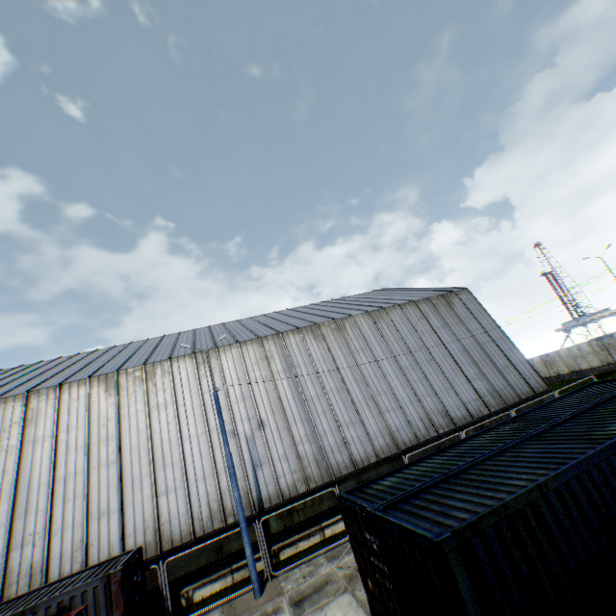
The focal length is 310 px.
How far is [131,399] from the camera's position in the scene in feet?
57.5

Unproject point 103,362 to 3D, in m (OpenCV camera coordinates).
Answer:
(-14.61, 3.88, 22.00)

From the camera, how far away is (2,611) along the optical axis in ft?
31.4

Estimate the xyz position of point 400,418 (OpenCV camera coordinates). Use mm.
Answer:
(5805, 6888, 19250)

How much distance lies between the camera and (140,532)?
1416 centimetres

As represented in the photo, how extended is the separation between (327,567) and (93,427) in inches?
531

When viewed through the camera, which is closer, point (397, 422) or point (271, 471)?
point (271, 471)

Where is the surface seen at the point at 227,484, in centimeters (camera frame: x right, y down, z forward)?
(-412, 905, 1578)

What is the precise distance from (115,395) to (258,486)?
9549mm

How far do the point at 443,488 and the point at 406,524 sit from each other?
81.0 inches

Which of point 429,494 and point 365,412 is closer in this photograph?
point 429,494

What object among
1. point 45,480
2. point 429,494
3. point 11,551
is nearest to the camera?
point 429,494

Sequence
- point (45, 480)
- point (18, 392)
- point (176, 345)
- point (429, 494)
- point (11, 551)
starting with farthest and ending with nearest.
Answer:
point (176, 345) → point (18, 392) → point (45, 480) → point (11, 551) → point (429, 494)

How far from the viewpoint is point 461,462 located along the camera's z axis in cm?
862

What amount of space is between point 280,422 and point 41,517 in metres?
11.6

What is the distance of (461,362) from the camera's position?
2244 centimetres

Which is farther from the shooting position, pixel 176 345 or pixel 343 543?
pixel 176 345

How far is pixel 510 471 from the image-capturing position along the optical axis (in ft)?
22.3

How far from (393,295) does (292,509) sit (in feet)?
71.2

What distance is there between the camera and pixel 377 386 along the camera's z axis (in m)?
20.3

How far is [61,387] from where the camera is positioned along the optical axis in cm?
1738

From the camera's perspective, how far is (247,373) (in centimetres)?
1948

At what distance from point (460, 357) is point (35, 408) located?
26.7m
